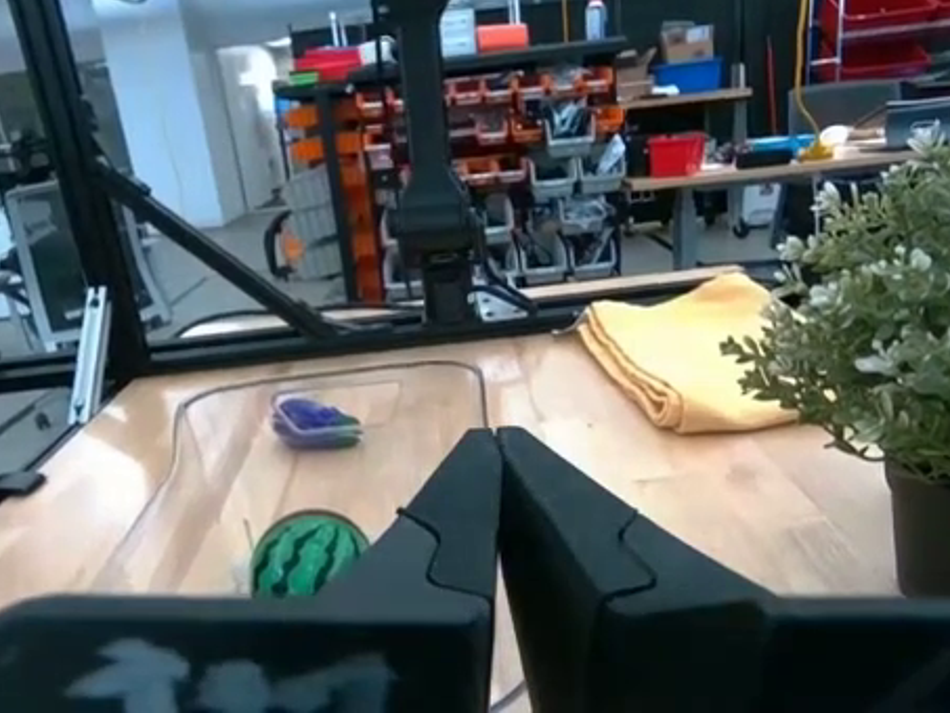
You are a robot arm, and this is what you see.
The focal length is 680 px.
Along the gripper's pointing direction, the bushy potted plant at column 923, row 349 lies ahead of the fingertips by 117 mm.
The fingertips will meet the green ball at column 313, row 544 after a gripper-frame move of 63 mm left, 144 mm down and 164 mm forward.
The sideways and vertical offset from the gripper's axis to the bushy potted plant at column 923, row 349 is 158 mm right and 29 mm down.
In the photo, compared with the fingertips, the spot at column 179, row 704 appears lower.
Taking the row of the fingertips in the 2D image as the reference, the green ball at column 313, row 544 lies below it.
